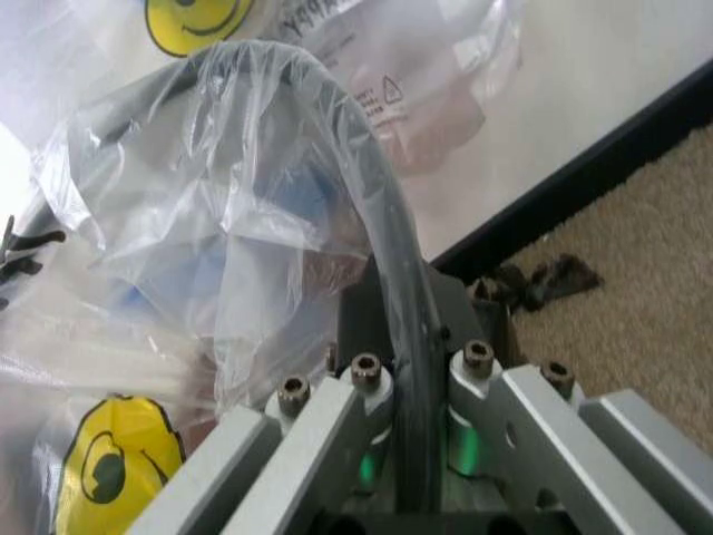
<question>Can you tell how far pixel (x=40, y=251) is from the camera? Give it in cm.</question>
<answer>Around 16.2 centimetres.</answer>
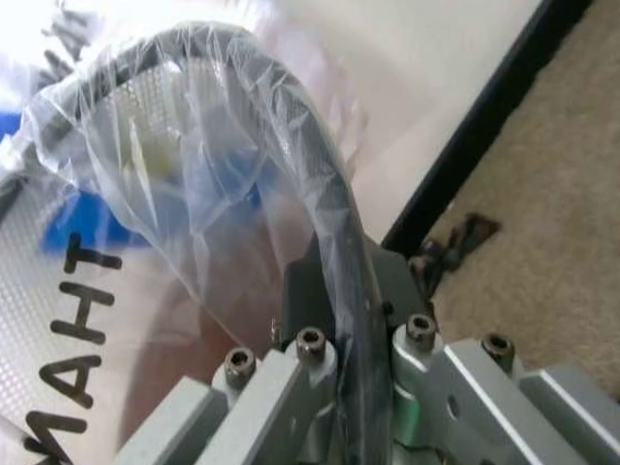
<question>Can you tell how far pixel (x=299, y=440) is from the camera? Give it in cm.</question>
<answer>Around 8.2 centimetres.</answer>
